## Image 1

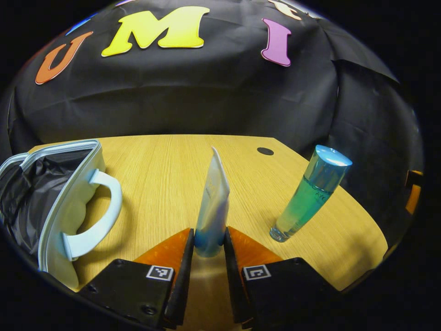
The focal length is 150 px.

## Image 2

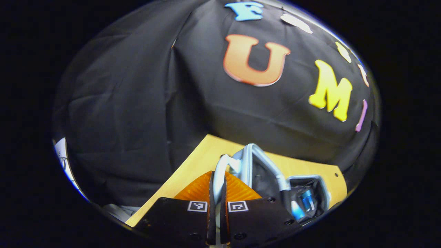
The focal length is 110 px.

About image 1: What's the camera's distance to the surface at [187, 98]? Around 0.41 m.
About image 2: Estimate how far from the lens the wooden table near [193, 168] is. Around 0.33 m.
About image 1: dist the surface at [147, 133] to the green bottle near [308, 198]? Around 0.49 m.
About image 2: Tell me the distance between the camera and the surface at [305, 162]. Around 0.46 m.
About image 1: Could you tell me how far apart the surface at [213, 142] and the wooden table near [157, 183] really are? Around 0.25 m.
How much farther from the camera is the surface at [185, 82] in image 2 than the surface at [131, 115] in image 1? 0.09 m.
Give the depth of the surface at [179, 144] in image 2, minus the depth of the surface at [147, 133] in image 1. 0.18 m.
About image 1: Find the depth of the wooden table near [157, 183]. Around 0.23 m.
